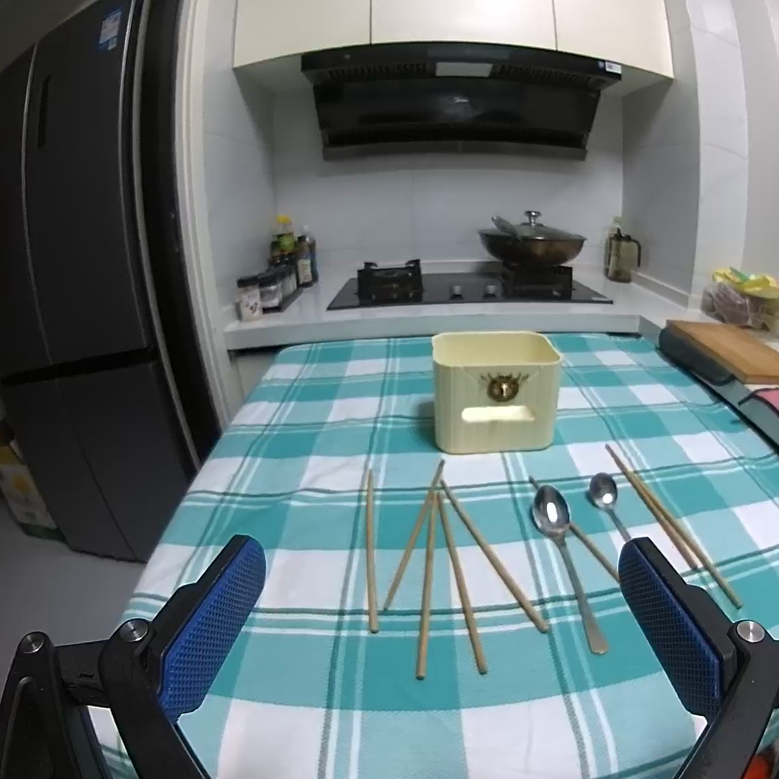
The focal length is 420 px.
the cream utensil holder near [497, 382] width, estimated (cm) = 15.5
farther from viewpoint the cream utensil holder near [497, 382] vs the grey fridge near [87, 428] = grey fridge
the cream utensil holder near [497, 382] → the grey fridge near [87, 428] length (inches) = 47.2
